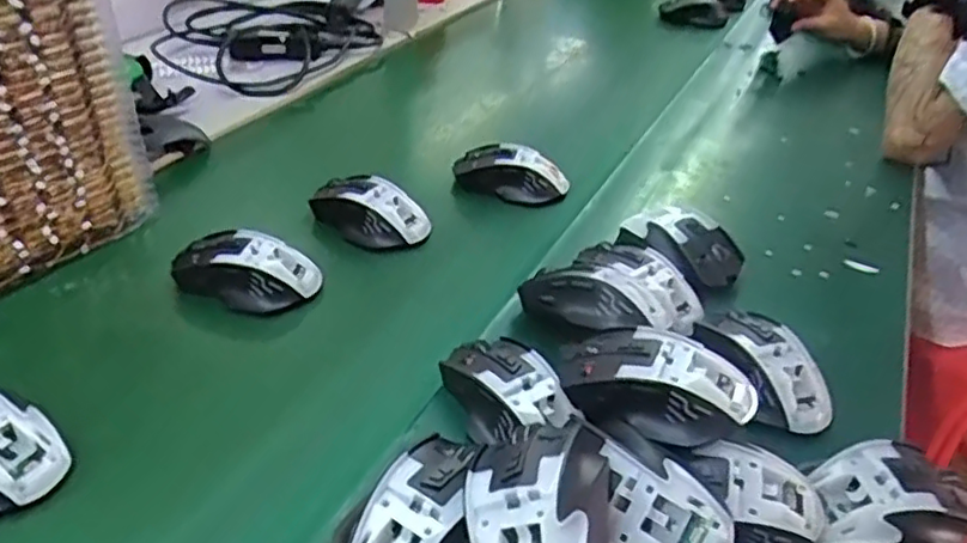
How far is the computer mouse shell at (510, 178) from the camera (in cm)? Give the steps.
Edges: (455, 160), (568, 192)
Real span ≈ 11.9 cm
Span in pixels = √((568 - 455)² + (192 - 160)²) = 117 px
Focal length ≈ 750 px
Distance = focal length × real span / span in pixels = 750 × 11.9 / 117 = 76.3 cm
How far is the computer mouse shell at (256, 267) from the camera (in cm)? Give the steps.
Edges: (182, 249), (315, 297)
Real span ≈ 11.3 cm
Span in pixels = √((315 - 182)² + (297 - 249)²) = 141 px
Distance = focal length × real span / span in pixels = 750 × 11.3 / 141 = 60.1 cm
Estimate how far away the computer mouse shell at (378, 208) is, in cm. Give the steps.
Edges: (328, 181), (419, 245)
Real span ≈ 10.2 cm
Span in pixels = √((419 - 328)² + (245 - 181)²) = 111 px
Distance = focal length × real span / span in pixels = 750 × 10.2 / 111 = 68.9 cm
